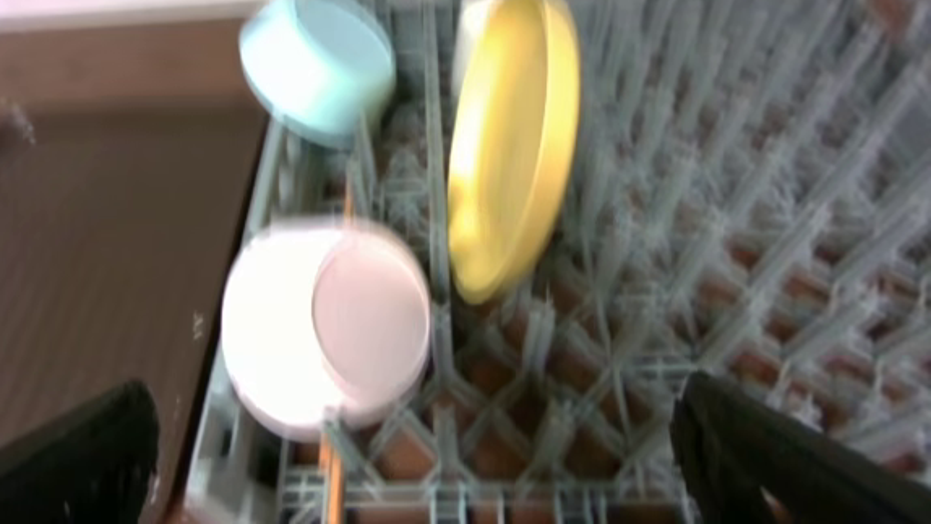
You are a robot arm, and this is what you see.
Question: Camera view: the brown tray at pixel x=64, y=245 left or right of the gripper?
Answer: With respect to the fingers, the brown tray at pixel x=64, y=245 is located on the left.

Question: Would the gripper still be short of the brown tray at pixel x=64, y=245 after advancing 50 cm in the direction it points?
Answer: Nope.

